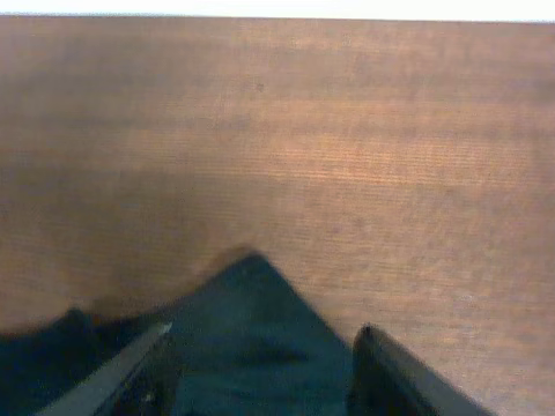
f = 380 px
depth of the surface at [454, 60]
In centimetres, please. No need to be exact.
27
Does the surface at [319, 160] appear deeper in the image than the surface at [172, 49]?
no
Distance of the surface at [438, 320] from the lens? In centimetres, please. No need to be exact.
20
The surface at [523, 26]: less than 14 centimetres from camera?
no
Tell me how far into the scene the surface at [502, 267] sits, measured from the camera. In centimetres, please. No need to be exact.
21
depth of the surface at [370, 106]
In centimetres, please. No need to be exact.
26
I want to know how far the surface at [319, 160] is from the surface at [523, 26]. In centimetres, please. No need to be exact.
19
